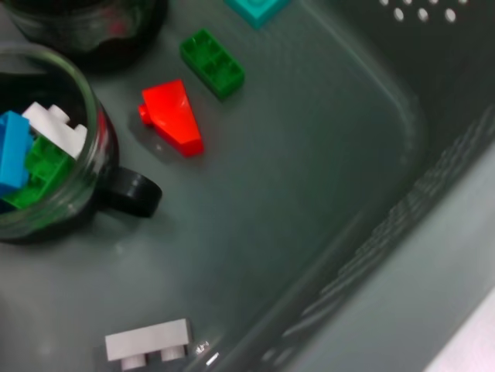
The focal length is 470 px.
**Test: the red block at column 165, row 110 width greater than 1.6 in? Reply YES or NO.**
NO.

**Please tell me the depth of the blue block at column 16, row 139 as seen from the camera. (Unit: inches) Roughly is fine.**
8 in.

